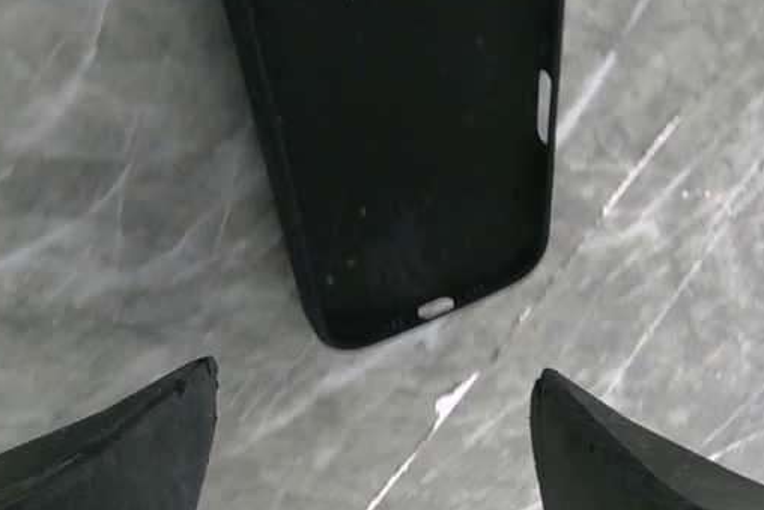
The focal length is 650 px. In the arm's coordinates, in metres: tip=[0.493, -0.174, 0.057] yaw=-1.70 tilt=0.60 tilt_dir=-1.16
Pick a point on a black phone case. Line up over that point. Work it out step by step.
Black phone case: at (394, 26)
Where the gripper would land: (309, 298)
Gap right in the image ≈ 0.025 m
Gap up in the image ≈ 0.068 m
Image right, in the arm's axes = (cos(yaw), sin(yaw)) = (cos(-1.70), sin(-1.70)) = (-0.129, -0.992)
Image up, in the arm's axes = (-sin(yaw), cos(yaw)) = (0.992, -0.129)
Move = gap right × image right + gap up × image up = 0.025 × (-0.129, -0.992) + 0.068 × (0.992, -0.129) = (0.064, -0.034) m
Goal = tip + move = (0.493, -0.174) + (0.064, -0.034) = (0.557, -0.208) m
Distance to move = √(0.064² + (-0.034)²) = 0.072 m
Already lined up (within 0.02 m)? 0.072 ≥ 0.02, so no
